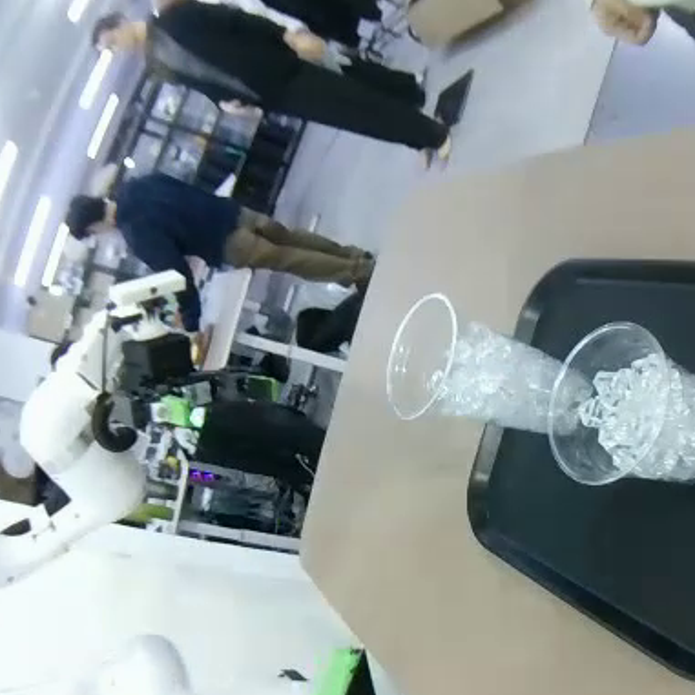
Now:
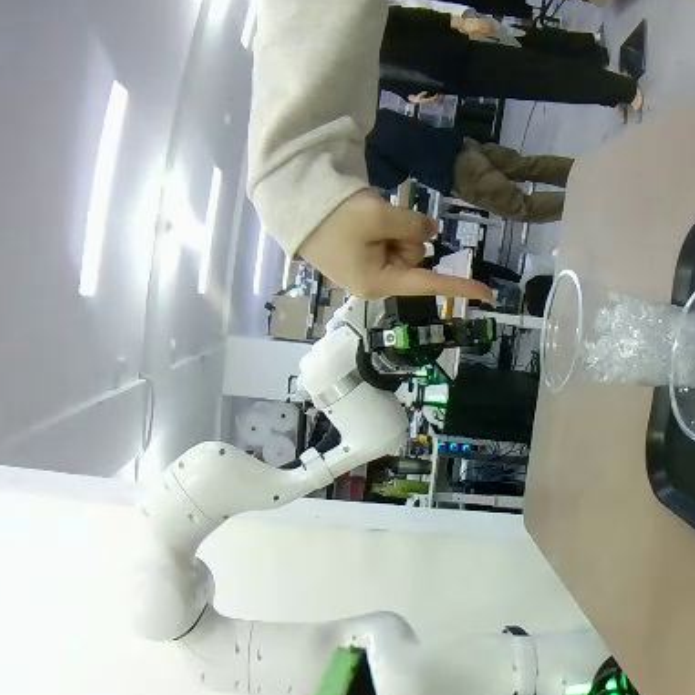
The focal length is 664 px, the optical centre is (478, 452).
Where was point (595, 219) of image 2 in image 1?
[421, 253]
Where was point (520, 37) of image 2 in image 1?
[345, 65]
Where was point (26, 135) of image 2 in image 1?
out of view
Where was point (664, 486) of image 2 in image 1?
[489, 531]
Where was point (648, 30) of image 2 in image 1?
[473, 81]
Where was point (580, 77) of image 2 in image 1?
[394, 115]
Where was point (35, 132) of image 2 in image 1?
out of view
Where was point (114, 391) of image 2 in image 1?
out of view
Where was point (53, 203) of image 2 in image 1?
out of view
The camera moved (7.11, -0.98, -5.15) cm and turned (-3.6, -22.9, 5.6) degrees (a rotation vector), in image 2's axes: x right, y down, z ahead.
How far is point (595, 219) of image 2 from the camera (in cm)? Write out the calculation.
Match in image 1: (421, 253)
Lens distortion: too large to triangulate
Depth ≈ 84.6 cm
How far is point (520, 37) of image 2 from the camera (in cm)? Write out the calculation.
Match in image 1: (345, 65)
Lens distortion: too large to triangulate
Depth ≈ 252.3 cm
